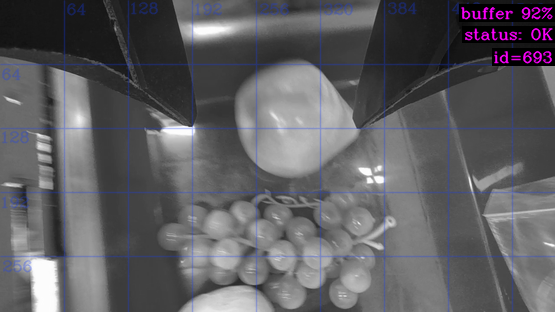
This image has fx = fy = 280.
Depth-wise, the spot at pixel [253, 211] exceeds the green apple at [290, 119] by three centimetres.
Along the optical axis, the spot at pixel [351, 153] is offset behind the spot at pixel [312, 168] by five centimetres.
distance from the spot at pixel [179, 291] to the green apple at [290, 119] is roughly fourteen centimetres
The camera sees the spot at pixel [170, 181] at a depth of twenty-one centimetres.
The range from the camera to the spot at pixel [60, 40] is six centimetres.
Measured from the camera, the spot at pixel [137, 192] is eighteen centimetres away.
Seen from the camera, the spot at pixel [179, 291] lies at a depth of nineteen centimetres.
